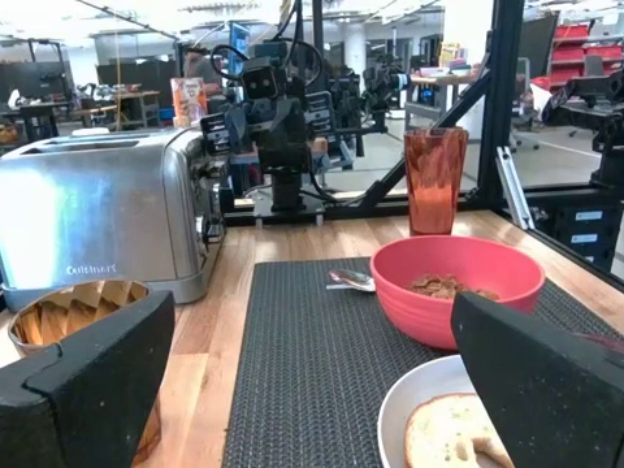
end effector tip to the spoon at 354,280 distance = 41.0 cm
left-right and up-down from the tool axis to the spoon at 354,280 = right: 7.7 cm, then down: 16.7 cm
